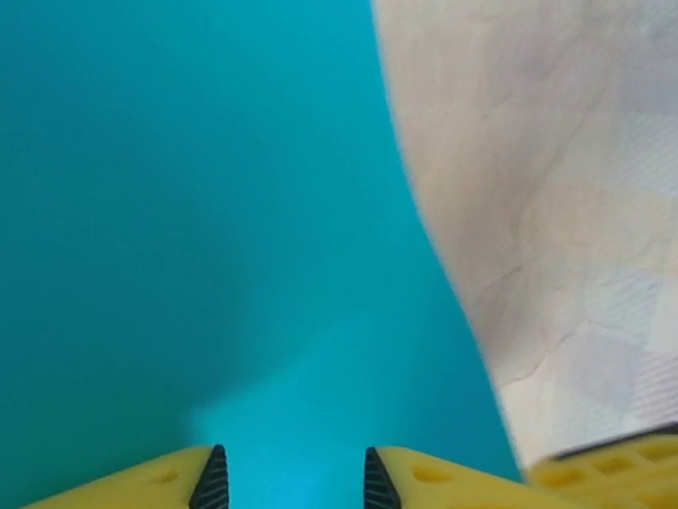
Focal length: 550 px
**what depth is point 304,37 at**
Approx. 98 millimeters

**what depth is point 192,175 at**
Approx. 87 millimeters

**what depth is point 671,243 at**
Approx. 332 millimeters

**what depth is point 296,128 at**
Approx. 101 millimeters

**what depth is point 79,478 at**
Approx. 83 millimeters

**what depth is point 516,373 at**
Approx. 205 millimeters

